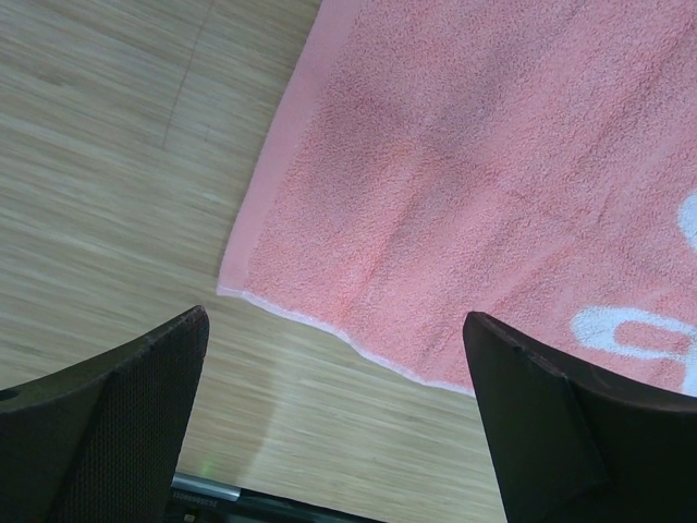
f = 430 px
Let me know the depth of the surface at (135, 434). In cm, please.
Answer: ~9.5 cm
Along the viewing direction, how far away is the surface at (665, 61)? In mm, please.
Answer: ~185 mm
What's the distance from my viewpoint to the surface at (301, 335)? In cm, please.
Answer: ~25.3 cm
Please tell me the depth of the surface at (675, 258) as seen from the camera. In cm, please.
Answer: ~23.1 cm
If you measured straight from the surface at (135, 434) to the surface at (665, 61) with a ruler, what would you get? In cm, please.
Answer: ~24.3 cm
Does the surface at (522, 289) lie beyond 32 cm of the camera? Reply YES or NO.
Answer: NO
